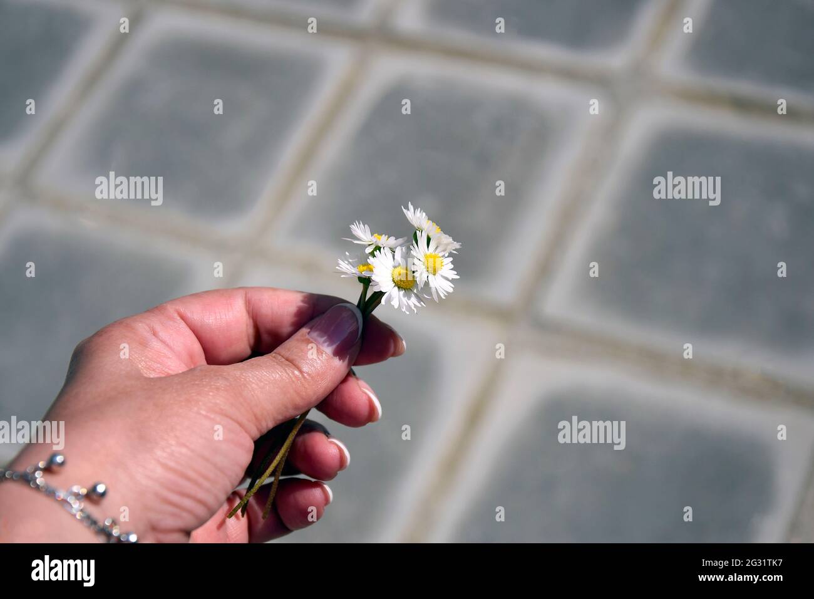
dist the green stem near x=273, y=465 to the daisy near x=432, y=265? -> Roughly 2.9 inches
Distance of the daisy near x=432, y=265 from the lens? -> Roughly 14.9 inches
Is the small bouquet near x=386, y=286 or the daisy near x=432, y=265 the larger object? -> The small bouquet
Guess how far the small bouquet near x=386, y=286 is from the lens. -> Roughly 14.7 inches
